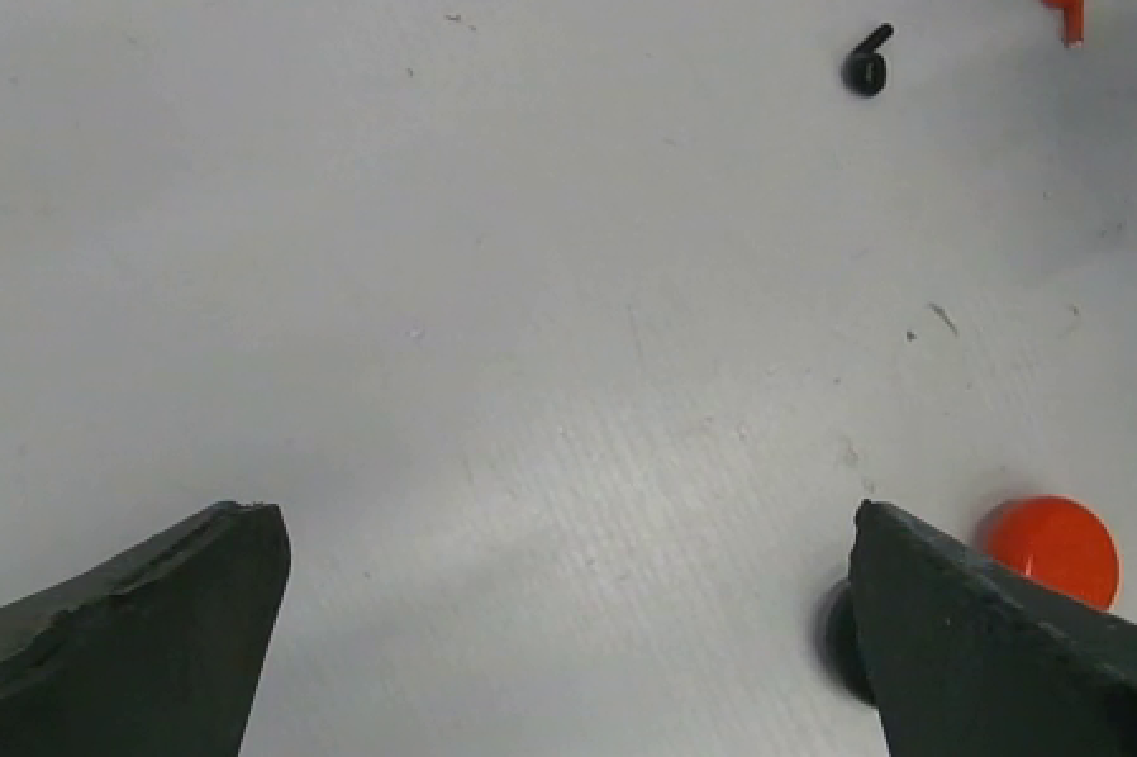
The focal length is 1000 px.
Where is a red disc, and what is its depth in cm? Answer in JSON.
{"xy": [1054, 543], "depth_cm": 35.1}
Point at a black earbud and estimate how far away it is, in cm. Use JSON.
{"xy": [864, 69], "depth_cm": 38.2}
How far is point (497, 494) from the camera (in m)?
0.341
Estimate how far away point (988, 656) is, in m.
0.098
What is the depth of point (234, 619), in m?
0.133
